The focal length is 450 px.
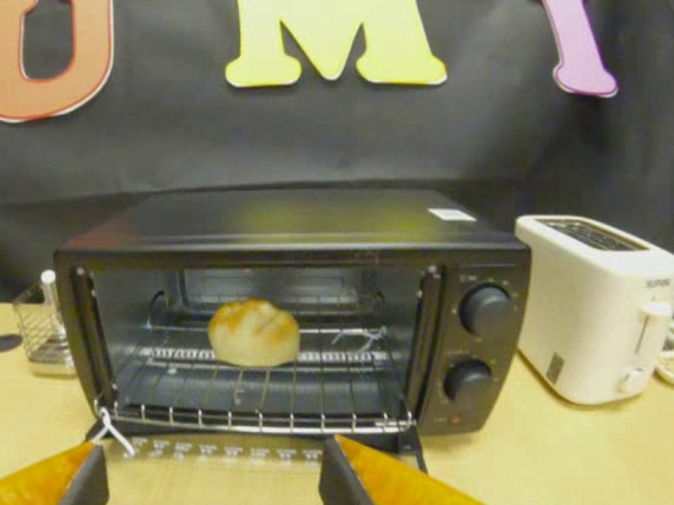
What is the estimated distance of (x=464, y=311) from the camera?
291mm

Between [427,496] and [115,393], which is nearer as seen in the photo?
[427,496]

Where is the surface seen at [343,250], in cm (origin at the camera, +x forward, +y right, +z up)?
(27.9, 0.4, 0.2)

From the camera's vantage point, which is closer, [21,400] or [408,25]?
[21,400]

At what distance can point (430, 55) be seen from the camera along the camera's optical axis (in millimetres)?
665

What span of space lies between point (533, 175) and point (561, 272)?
362 mm

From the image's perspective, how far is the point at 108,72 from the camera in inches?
23.12

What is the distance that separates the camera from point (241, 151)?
0.633 metres

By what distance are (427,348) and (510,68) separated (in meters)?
0.620

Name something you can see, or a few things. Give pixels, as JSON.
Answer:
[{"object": "open toaster oven", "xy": [289, 309]}]

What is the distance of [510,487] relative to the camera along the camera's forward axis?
11.30 inches

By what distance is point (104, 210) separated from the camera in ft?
2.004

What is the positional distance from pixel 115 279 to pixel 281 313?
5.34 inches

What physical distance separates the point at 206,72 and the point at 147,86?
0.094 metres

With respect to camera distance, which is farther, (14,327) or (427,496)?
(14,327)

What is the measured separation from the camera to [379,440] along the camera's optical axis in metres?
0.329

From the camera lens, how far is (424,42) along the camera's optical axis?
66.3 centimetres

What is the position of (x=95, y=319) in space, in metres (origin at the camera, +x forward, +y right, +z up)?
(0.286, -0.170, -0.054)
